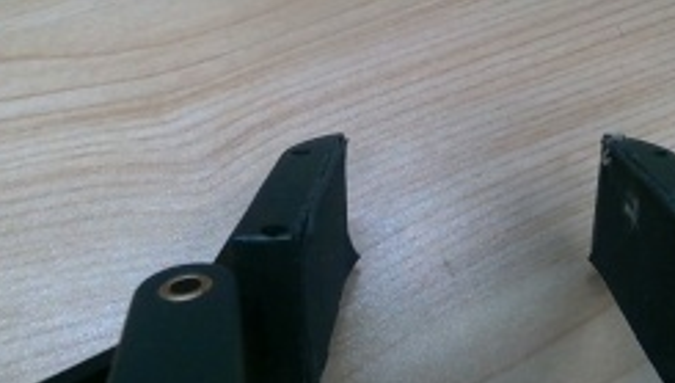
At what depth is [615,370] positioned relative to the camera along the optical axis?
0.321ft

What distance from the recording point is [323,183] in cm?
8.2

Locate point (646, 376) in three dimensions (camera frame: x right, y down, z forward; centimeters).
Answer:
(5.2, 3.1, 9.7)

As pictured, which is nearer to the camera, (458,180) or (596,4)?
(458,180)

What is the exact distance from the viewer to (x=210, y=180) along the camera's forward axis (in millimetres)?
122

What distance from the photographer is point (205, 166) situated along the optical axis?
123 mm

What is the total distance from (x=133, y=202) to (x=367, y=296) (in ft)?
0.16

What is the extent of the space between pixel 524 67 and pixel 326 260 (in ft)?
0.25

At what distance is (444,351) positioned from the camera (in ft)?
0.34

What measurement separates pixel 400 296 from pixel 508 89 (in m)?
0.05

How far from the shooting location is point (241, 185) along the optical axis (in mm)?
120

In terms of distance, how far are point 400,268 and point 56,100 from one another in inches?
3.20

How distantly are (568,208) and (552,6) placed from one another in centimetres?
5.6

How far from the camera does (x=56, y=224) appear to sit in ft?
0.39

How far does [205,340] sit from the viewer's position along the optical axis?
6.2 centimetres

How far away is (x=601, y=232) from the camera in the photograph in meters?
0.10

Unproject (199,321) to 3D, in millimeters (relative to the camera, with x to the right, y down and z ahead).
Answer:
(-14, 13, 64)

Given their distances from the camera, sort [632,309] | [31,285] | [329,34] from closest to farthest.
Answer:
[632,309], [31,285], [329,34]

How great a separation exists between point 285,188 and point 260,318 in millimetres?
17

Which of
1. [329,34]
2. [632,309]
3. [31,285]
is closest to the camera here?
[632,309]

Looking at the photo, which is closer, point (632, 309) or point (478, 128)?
point (632, 309)

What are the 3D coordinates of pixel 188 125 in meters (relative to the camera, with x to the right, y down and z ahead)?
(-0.030, -0.014, 0.128)

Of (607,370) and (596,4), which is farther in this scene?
(596,4)
